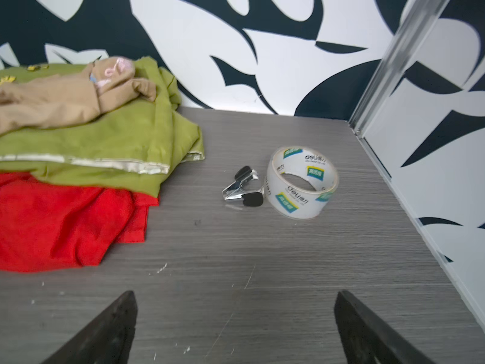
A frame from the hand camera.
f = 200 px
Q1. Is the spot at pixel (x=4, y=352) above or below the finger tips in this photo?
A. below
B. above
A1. A

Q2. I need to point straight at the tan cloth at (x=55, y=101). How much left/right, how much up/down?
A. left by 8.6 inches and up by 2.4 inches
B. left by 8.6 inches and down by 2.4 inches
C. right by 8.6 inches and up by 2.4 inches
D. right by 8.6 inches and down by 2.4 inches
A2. A

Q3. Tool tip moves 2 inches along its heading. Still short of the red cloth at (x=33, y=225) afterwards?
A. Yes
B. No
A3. A

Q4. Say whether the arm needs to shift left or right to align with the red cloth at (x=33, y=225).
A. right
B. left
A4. B

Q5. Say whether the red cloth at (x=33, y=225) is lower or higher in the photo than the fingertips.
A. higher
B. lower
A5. A

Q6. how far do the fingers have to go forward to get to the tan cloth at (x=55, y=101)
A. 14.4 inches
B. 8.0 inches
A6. B

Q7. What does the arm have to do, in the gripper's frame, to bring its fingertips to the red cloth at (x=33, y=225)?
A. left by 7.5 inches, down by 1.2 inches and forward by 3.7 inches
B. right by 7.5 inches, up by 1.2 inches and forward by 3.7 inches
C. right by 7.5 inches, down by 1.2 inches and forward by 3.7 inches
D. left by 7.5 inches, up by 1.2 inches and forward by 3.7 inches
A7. A

